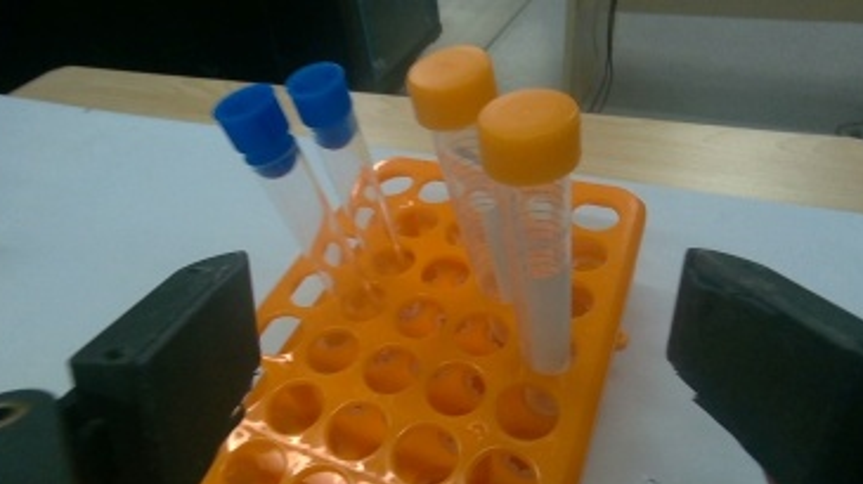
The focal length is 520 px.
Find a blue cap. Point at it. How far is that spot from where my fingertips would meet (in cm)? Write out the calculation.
Where the fingertips would meet: pixel (467, 313), depth: about 11.2 cm
Blue cap: pixel (318, 88), depth: about 13.6 cm
Ahead = object depth - fingertip depth = 13.6 - 11.2 = 2.4 cm
Right of the fingertips: about -3.8 cm
Down from the fingertips: about -5.8 cm
Distance = sqrt(ahead^2 + right^2 + down^2) = sqrt(2.4^2 + (-3.8)^2 + (-5.8)^2) = 7.3 cm
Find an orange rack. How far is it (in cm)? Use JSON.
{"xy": [400, 454], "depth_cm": 14.7}
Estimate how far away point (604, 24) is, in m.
1.319
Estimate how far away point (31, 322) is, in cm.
27.7
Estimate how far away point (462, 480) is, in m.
0.138
